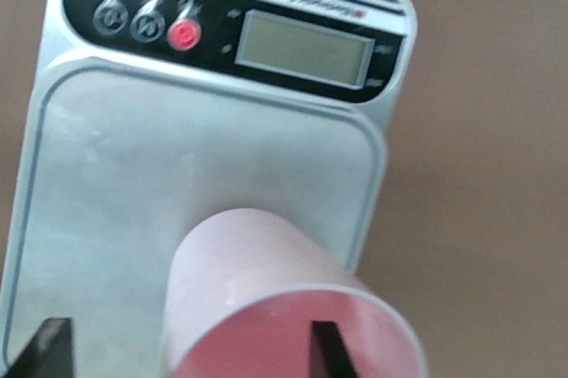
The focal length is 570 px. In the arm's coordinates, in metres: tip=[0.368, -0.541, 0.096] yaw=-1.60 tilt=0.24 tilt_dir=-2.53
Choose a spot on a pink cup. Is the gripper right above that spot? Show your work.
Pink cup: at (249, 285)
Going straight down, the gripper lands at: (181, 274)
Offset right in the picture ≈ 0.015 m
Offset up in the picture ≈ 0.023 m
Picture right, in the arm's axes = (cos(yaw), sin(yaw)) = (cos(-1.60), sin(-1.60)) = (-0.029, -1.000)
Picture up, in the arm's axes = (-sin(yaw), cos(yaw)) = (1.000, -0.029)
Move = offset right · picture right + offset up · picture up = 0.015 · (-0.029, -1.000) + 0.023 · (1.000, -0.029) = (0.023, -0.016) m
Goal = tip + move = (0.368, -0.541) + (0.023, -0.016) = (0.391, -0.557) m
Distance to move = √(0.023² + (-0.016)²) = 0.028 m
Lined up (within 0.02 m)? 0.028 ≥ 0.02, so no
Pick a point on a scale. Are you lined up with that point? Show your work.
Scale: at (217, 74)
Going straight down, the gripper lands at: (181, 274)
Offset right in the picture ≈ 0.020 m
Offset up in the picture ≈ 0.065 m
Picture right, in the arm's axes = (cos(yaw), sin(yaw)) = (cos(-1.60), sin(-1.60)) = (-0.029, -1.000)
Picture up, in the arm's axes = (-sin(yaw), cos(yaw)) = (1.000, -0.029)
Move = offset right · picture right + offset up · picture up = 0.020 · (-0.029, -1.000) + 0.065 · (1.000, -0.029) = (0.064, -0.022) m
Goal = tip + move = (0.368, -0.541) + (0.064, -0.022) = (0.432, -0.563) m
Distance to move = √(0.064² + (-0.022)²) = 0.068 m
Lined up (within 0.02 m)? 0.068 ≥ 0.02, so no
